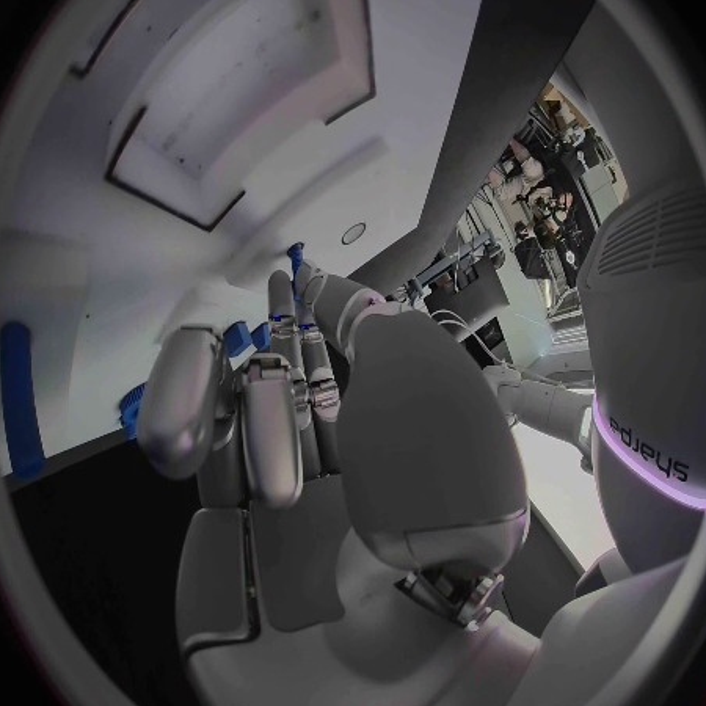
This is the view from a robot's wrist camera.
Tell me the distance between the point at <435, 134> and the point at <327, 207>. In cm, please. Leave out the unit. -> 8.4
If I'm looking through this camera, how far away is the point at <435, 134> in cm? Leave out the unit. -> 10.3
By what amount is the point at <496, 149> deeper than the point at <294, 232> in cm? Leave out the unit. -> 4.1
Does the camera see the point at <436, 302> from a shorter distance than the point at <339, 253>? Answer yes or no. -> No
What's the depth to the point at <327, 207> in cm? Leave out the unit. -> 11.2
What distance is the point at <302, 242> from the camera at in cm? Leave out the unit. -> 12.7
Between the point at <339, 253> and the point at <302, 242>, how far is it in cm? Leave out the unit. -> 5.9
